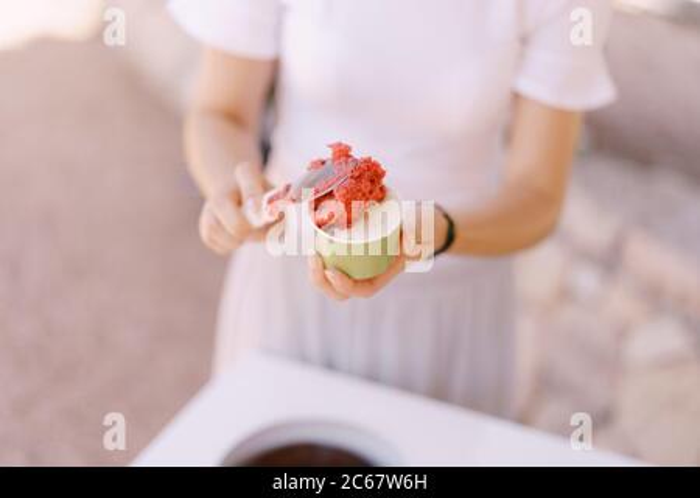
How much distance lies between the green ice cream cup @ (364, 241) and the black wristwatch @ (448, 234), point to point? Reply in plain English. I'd say 20 cm.
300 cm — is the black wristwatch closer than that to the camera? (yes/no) yes
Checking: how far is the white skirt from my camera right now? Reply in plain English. Roughly 170 cm from the viewpoint.
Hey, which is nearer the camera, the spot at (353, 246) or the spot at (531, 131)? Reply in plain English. The closer one is the spot at (353, 246).
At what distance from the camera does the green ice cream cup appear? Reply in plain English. Around 126 cm.
